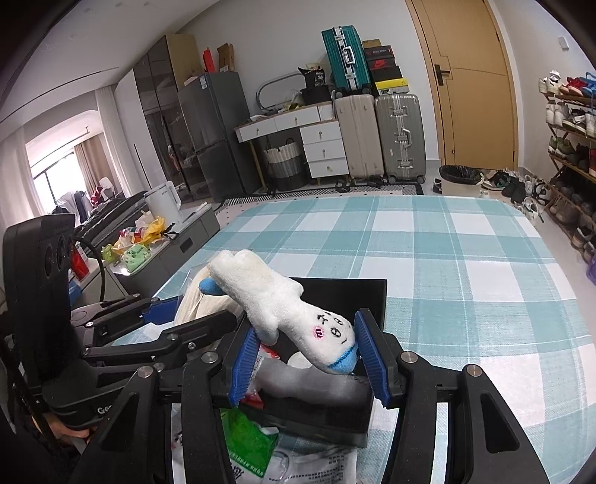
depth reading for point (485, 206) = 36.4cm
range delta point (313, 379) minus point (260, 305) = 5.6cm
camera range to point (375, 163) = 169.2cm
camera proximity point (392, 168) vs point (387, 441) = Point (387, 441)
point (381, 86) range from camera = 134.1cm
